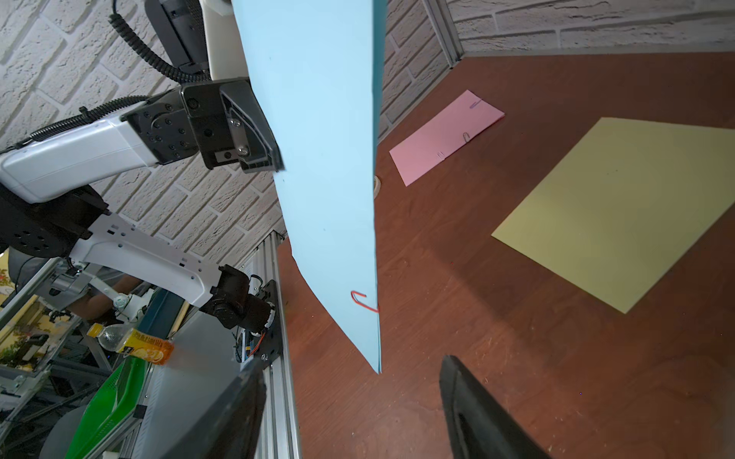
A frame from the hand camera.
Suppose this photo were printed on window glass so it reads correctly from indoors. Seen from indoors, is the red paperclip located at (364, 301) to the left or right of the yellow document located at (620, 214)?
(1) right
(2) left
2
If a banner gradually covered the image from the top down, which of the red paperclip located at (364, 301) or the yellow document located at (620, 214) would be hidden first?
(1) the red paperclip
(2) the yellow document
2
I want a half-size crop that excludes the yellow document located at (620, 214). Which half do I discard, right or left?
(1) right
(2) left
1
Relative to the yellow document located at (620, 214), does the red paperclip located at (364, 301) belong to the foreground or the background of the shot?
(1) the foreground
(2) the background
1
